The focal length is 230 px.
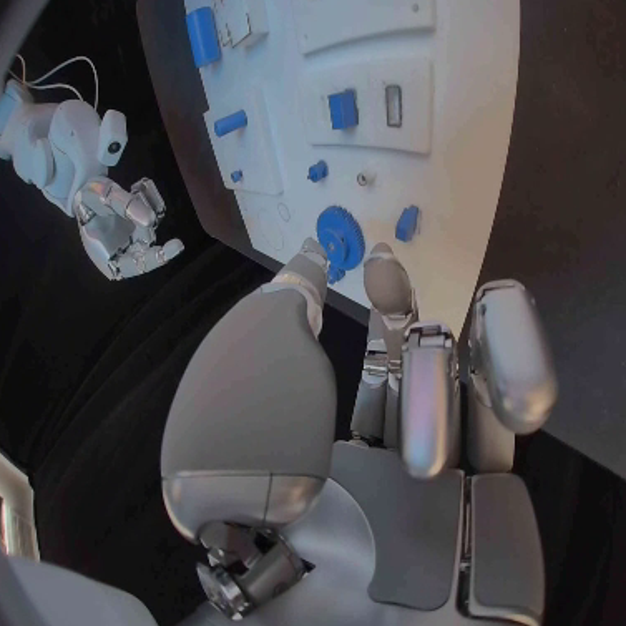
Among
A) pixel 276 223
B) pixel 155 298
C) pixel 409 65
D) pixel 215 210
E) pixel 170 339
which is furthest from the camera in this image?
pixel 155 298

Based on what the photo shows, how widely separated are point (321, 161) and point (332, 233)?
0.062 m

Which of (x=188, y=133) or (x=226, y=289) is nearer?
(x=188, y=133)

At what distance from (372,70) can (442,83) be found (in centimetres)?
5.1

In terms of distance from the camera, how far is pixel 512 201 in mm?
116

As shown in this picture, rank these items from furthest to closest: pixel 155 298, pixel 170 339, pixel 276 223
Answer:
pixel 155 298
pixel 170 339
pixel 276 223

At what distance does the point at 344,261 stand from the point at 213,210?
0.409m

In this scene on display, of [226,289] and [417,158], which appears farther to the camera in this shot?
[226,289]

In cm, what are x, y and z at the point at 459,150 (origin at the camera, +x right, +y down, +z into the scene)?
(10.0, -9.4, 12.3)

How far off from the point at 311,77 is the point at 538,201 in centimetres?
19.9

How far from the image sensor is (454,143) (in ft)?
0.403

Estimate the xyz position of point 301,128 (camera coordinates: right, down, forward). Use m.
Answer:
(-0.016, -0.150, 0.205)

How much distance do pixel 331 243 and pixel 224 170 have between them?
0.222m

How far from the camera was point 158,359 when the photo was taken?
795 millimetres

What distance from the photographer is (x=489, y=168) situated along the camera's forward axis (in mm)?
116

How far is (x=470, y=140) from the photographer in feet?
0.371

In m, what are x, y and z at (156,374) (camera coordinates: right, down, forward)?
(-0.598, 0.181, 0.750)

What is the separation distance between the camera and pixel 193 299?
3.052 feet

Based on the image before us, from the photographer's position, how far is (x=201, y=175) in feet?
1.477

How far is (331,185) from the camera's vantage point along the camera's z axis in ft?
0.746

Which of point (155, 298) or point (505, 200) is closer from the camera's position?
point (505, 200)

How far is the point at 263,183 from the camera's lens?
28.4 cm

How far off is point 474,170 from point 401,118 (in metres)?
0.061
